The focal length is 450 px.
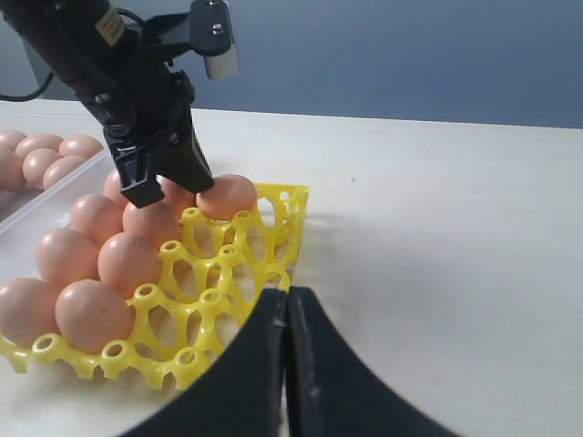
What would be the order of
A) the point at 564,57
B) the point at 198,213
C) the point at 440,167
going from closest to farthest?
the point at 198,213, the point at 440,167, the point at 564,57

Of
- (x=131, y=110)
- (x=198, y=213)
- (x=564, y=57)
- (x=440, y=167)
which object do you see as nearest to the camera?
(x=131, y=110)

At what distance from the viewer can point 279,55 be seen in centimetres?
103.1

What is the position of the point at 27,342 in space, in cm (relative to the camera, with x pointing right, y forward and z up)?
(-17.4, 30.0, -9.4)

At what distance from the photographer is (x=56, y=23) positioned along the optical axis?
10.23 inches

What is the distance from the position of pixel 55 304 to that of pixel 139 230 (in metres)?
0.081

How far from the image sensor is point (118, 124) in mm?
303

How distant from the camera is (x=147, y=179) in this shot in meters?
0.307

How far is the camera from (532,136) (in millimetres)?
555

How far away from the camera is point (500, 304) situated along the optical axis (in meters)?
0.340

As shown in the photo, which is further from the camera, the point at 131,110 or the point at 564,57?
the point at 564,57

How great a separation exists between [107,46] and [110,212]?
0.513ft

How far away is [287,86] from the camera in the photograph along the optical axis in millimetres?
1070

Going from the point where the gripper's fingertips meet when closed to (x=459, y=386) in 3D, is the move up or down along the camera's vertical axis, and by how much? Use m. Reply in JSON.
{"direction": "down", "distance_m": 0.085}

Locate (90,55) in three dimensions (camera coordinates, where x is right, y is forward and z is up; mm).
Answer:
(-121, 275, 88)

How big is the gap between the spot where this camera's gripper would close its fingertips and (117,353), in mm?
207

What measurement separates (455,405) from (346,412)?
249mm

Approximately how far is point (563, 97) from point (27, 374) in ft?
3.009

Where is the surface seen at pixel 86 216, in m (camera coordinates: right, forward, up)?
(-0.172, 0.380, -0.013)

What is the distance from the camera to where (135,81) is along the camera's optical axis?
0.294 meters

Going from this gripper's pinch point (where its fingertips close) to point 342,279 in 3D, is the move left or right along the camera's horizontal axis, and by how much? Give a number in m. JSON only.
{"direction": "right", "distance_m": 0.043}

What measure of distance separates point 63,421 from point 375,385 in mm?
287

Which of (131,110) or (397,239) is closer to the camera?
(131,110)

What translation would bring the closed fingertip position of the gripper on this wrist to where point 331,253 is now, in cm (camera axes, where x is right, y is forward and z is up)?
(3.7, 27.9, -1.5)

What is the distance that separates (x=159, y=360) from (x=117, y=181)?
0.185 m

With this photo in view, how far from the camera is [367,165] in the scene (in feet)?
1.742

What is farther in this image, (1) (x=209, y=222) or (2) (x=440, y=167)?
(2) (x=440, y=167)
